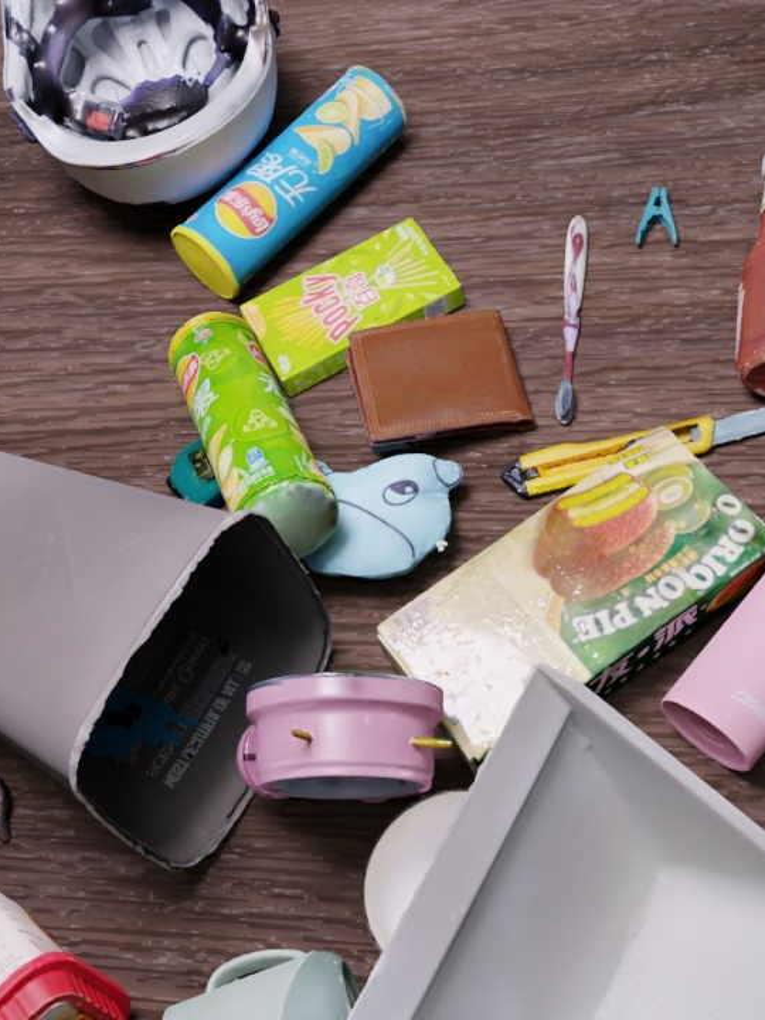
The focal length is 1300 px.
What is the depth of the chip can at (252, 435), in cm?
91.6
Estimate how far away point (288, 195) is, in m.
1.02
